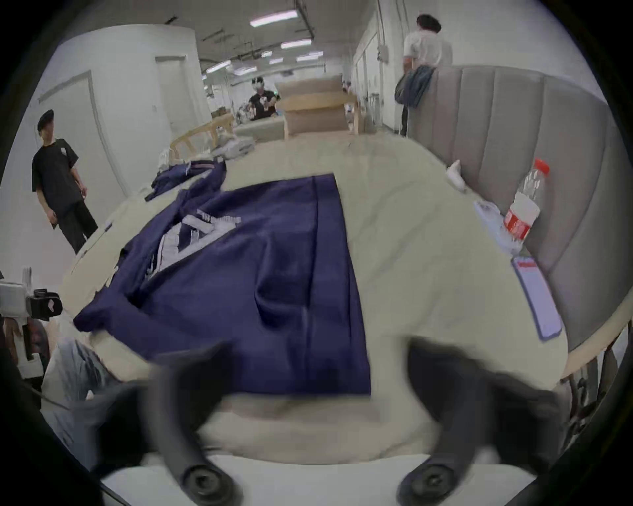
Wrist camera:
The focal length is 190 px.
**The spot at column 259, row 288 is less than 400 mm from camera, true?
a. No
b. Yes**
b

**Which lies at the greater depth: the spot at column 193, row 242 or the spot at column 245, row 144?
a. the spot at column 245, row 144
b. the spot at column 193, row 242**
a

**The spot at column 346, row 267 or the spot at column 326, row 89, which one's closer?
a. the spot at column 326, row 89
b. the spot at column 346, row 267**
b

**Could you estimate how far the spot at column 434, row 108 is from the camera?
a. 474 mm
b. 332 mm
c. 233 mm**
a

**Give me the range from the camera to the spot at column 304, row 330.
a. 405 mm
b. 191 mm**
b

